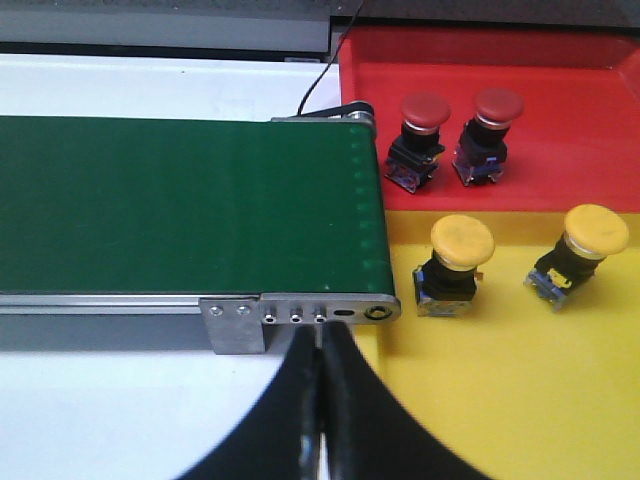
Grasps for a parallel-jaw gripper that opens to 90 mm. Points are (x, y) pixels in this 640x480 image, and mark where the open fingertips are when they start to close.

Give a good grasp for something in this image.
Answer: [[456, 137], [521, 126]]

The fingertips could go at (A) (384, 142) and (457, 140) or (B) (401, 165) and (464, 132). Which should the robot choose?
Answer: A

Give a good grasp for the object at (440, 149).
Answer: [[382, 130], [457, 144]]

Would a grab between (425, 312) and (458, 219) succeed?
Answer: Yes

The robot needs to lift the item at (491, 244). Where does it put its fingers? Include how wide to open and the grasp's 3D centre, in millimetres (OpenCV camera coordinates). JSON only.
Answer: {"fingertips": [[407, 268], [497, 263]], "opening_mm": 59, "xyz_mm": [84, 24, 316]}

